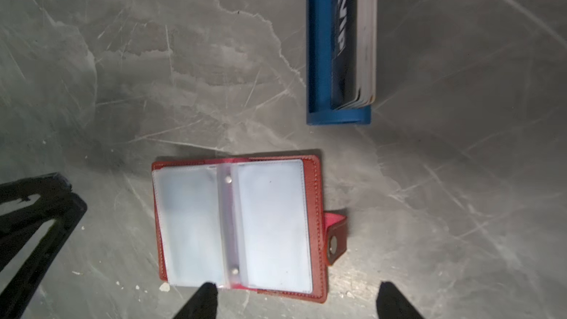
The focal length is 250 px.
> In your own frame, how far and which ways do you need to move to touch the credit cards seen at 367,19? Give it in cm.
right by 3.5 centimeters, up by 9.0 centimeters, forward by 6.2 centimeters
